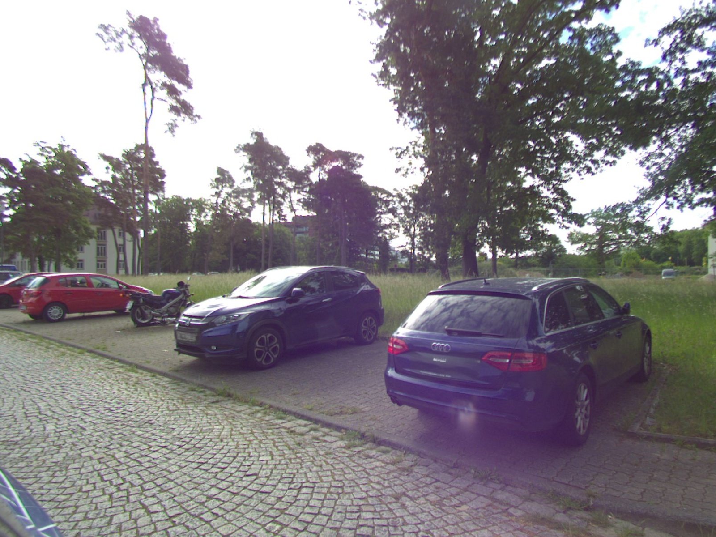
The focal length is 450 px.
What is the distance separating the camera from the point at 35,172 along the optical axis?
48.0 metres

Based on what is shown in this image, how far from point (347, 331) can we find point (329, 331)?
45 cm

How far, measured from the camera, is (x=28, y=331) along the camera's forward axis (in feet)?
39.3

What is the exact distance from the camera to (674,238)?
16530 millimetres

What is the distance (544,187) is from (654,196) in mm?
11273

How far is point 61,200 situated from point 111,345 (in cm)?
6063

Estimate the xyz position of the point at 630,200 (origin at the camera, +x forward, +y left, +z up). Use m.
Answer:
(19.92, -12.30, 2.99)

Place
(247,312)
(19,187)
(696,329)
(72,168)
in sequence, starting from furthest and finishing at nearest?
(72,168)
(19,187)
(696,329)
(247,312)

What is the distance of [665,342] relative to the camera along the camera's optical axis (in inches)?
272

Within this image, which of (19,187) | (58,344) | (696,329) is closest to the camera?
(696,329)

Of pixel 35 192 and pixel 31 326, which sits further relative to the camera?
pixel 35 192

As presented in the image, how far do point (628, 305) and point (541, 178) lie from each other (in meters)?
21.5

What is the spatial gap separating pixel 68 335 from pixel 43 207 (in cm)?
4963

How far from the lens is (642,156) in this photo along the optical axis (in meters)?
20.7

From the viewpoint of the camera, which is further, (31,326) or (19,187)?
(19,187)

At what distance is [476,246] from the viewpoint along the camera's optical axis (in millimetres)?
33749

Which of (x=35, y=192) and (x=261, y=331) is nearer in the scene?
(x=261, y=331)

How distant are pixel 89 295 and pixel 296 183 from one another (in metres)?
49.9

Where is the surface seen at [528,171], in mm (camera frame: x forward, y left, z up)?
(29482, -11339, 6287)

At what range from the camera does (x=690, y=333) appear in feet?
23.1

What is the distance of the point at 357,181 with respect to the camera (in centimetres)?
6385

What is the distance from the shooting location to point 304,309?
7587 millimetres

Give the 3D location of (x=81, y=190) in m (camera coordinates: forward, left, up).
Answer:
(63.95, 39.26, 10.79)
